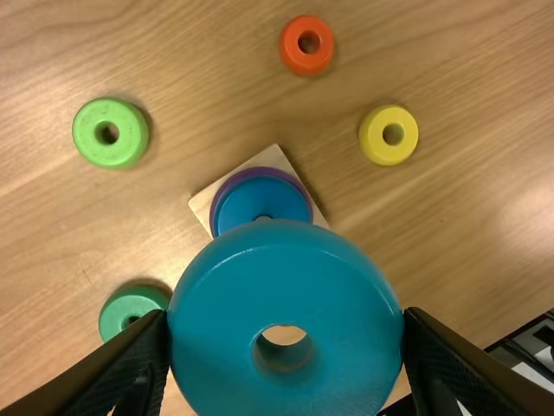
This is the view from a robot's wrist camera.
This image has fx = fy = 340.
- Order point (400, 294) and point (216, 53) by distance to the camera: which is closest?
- Point (216, 53).
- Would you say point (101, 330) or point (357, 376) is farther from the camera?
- Point (101, 330).
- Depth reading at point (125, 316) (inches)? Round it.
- 10 inches.
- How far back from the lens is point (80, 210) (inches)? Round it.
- 11 inches.
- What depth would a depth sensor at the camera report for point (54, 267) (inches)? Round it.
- 11 inches.
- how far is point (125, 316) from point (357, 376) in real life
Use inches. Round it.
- 9 inches.
